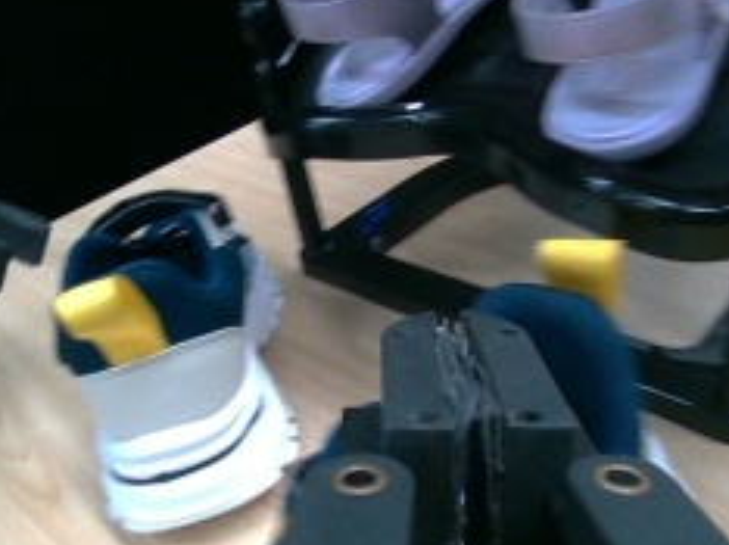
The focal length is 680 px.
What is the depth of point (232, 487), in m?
0.271
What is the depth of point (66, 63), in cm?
95.1
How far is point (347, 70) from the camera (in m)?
0.320
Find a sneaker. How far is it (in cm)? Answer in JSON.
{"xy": [169, 300], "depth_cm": 25.6}
